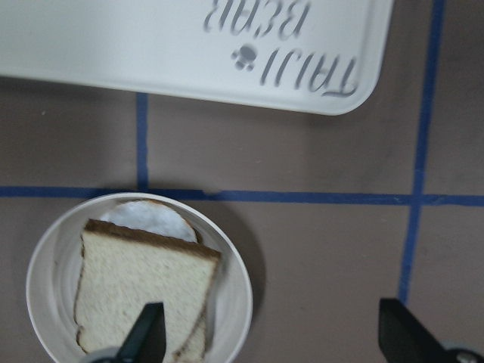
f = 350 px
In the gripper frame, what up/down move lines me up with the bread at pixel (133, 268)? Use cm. down by 2.6
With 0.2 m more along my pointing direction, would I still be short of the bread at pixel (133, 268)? No.
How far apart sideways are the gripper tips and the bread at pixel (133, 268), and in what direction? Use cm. left by 10.1
